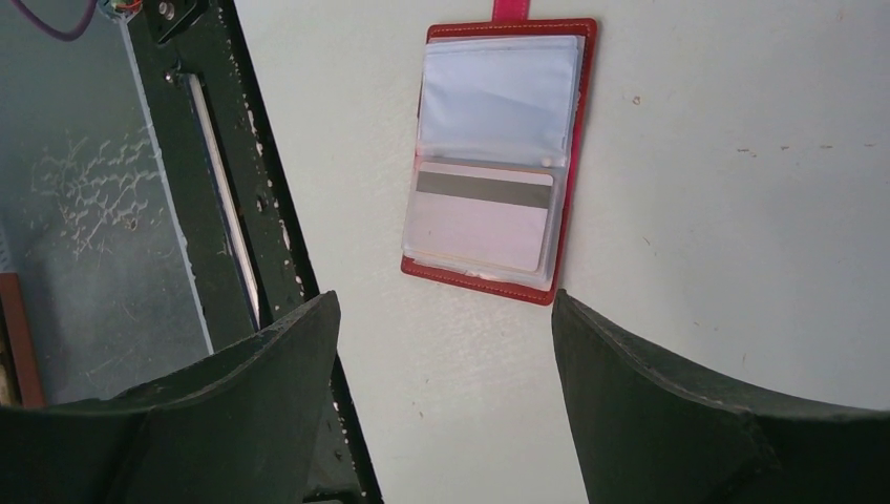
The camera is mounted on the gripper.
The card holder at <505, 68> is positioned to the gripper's right.
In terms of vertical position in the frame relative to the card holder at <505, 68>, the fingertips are further down.
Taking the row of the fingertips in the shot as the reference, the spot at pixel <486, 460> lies below it.
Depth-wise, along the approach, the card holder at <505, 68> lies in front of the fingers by 16.2 centimeters.
